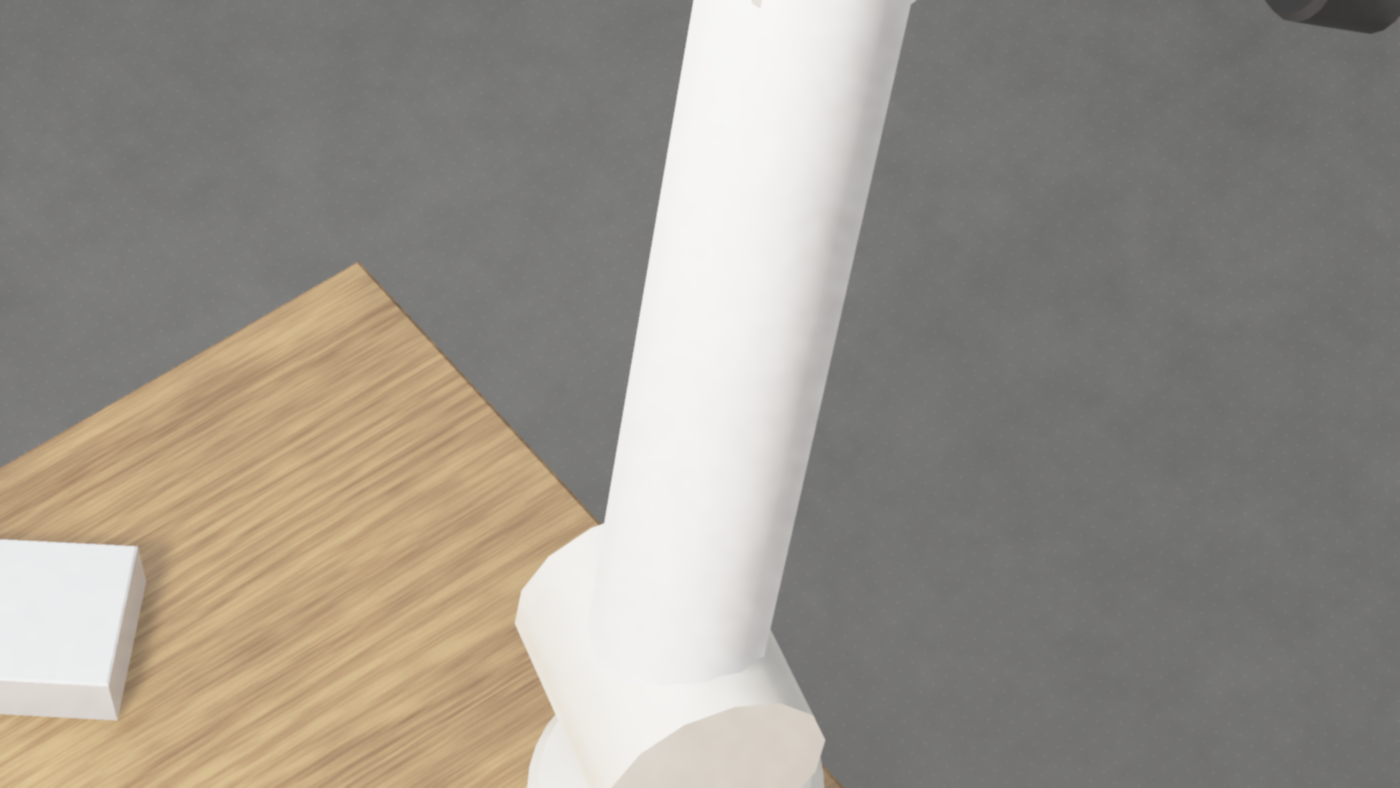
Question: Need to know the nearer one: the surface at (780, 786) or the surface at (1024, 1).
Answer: surface at (780, 786)

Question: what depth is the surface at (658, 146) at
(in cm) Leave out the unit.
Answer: 255

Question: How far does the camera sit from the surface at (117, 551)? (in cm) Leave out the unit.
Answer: 149

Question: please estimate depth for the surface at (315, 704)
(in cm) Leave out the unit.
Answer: 147

